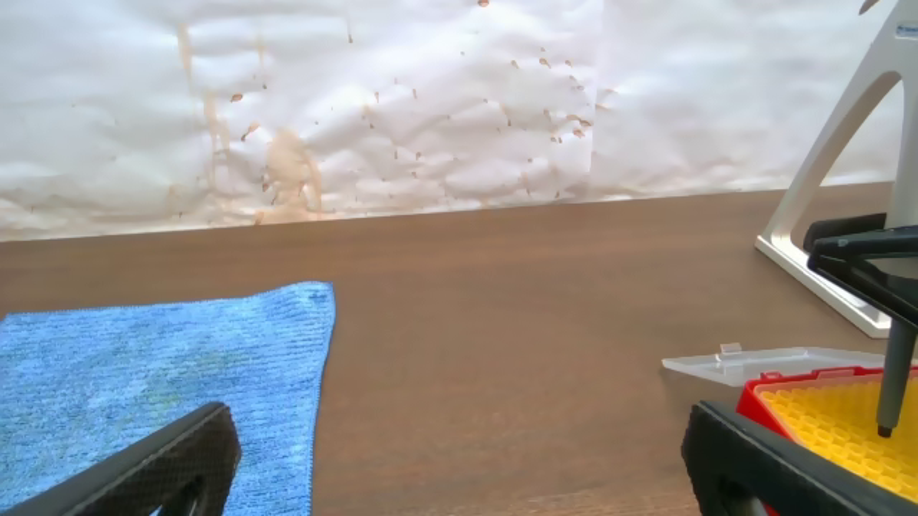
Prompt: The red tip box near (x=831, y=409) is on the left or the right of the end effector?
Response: Going by the photo, right.

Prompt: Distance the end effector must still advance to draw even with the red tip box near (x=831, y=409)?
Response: 12.6 centimetres ahead.

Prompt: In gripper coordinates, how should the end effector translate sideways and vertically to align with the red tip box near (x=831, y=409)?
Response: Move the gripper 19.5 centimetres to the right and 10.6 centimetres down.

